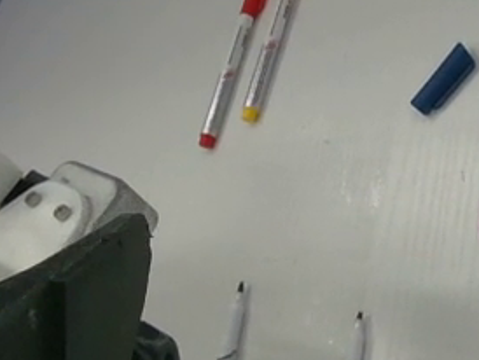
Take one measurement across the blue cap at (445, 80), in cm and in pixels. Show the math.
Real size ≈ 4.1 cm
Edges: (419, 113), (469, 51)
Size in pixels = √((469 - 419)² + (113 - 51)²) = 80 px
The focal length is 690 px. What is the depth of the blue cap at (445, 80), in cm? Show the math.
Depth = focal length × real size / size in pixels = 690 × 4.1 / 80 = 35.4 cm
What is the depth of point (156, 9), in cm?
57.8
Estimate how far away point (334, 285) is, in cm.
35.6
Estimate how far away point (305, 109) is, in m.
0.423
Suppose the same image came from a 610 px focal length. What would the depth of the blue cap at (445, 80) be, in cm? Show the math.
Depth = focal length × real size / size in pixels = 610 × 4.1 / 80 = 31.3 cm
